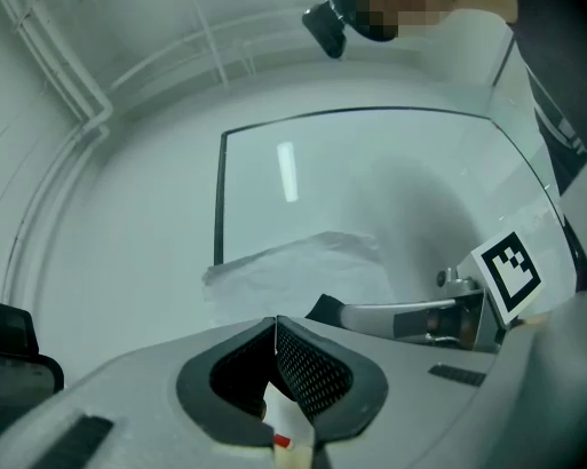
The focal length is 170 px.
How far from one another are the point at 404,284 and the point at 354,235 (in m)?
0.118

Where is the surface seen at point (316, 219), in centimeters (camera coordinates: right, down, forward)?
(4.2, -2.8, 31.7)

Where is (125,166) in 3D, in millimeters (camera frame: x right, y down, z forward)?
(-1417, -596, 1010)

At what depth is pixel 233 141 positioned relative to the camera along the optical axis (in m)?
0.436

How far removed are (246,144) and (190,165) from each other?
676 millimetres

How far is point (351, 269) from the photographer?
259 millimetres

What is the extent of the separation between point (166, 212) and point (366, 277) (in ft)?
2.960

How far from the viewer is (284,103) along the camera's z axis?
3.526ft

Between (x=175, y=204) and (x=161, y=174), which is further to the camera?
(x=161, y=174)

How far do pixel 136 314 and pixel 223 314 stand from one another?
57.3 cm

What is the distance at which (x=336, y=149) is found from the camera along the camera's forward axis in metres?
0.387

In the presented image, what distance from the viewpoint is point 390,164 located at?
1.178ft

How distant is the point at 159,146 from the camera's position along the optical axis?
1.027 m

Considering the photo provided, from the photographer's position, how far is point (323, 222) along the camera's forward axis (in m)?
0.312

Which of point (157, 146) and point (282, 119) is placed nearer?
point (282, 119)

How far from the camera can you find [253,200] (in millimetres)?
345

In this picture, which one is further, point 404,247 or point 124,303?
point 124,303
